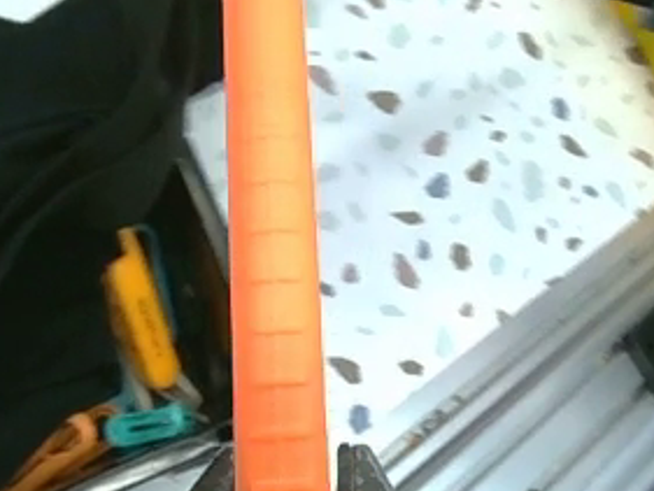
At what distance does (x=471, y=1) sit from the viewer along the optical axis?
57.7cm

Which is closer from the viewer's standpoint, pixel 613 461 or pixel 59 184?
pixel 59 184

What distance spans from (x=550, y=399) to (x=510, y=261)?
0.08 metres

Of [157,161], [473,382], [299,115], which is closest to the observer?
[299,115]

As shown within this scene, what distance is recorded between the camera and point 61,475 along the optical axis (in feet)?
1.14

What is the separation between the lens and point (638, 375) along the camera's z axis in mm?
540

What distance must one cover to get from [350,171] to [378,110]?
0.147 ft

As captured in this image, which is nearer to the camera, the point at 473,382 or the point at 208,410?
the point at 208,410

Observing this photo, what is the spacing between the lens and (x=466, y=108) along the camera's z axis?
0.55 metres

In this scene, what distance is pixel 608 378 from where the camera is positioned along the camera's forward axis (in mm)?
528

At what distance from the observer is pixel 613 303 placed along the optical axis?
21.66 inches

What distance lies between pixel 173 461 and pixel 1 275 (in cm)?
8.8

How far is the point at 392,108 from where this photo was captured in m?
0.52

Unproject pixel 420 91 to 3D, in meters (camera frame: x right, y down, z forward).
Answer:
(0.054, -0.088, 0.533)

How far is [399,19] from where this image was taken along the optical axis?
54.4cm

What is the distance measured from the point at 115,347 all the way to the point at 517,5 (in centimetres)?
37.2

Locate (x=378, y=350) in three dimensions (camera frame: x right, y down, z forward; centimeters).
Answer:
(2.7, 5.4, 46.4)

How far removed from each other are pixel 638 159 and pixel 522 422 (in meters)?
0.22

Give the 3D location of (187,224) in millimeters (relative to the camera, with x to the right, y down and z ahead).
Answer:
(-55, -8, 364)

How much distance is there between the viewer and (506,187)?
54.1 cm

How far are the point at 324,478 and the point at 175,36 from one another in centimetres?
26.8

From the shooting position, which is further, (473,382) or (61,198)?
(473,382)

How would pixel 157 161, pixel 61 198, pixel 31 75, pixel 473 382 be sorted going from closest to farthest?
1. pixel 61 198
2. pixel 157 161
3. pixel 31 75
4. pixel 473 382
